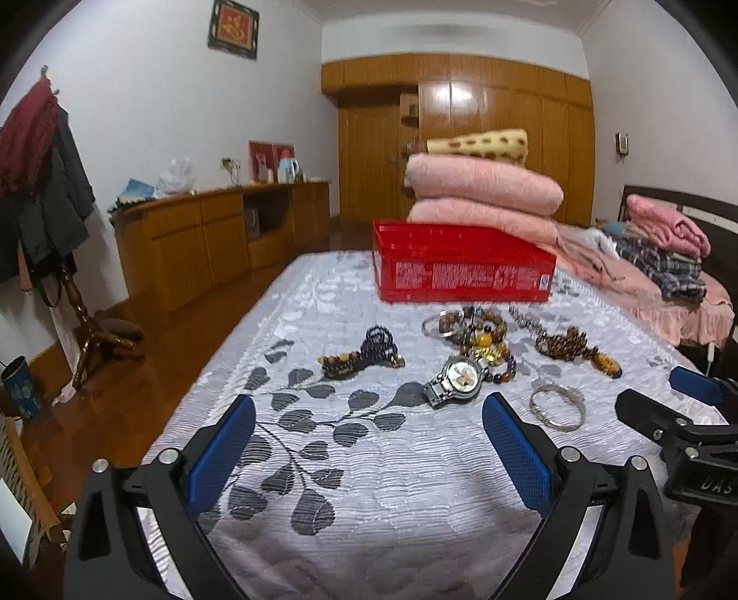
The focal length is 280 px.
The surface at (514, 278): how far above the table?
3 centimetres

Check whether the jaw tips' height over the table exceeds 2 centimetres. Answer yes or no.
yes

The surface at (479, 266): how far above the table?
5 centimetres

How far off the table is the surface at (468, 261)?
5 centimetres

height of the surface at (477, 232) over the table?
6 centimetres

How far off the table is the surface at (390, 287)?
2 centimetres

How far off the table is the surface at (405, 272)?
4 centimetres

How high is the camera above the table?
13 centimetres

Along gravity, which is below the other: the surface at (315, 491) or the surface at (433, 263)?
the surface at (315, 491)

